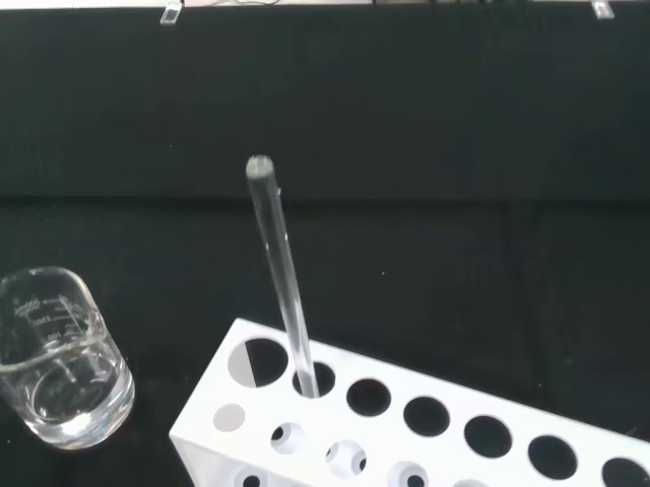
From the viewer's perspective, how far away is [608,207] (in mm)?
500

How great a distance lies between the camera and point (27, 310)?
1.203 feet

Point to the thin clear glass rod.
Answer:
(283, 277)

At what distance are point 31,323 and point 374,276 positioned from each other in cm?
22.9

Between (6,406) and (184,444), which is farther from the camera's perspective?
(6,406)

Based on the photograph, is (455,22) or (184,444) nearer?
(184,444)

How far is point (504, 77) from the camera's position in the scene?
626 mm

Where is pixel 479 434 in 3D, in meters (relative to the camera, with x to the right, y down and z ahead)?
(0.071, 0.090, 0.293)

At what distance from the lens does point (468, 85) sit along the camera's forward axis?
618 mm

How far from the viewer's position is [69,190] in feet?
1.754

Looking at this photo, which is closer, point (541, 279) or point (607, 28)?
point (541, 279)

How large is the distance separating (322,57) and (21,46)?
1.107 ft

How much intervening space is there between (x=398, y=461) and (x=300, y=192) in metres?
0.290

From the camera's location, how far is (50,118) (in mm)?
605

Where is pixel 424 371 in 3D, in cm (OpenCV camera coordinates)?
(6.3, 8.3, 40.6)

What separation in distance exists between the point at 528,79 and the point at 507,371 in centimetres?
34.0

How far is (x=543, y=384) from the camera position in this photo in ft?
1.303

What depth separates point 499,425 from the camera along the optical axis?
0.962ft
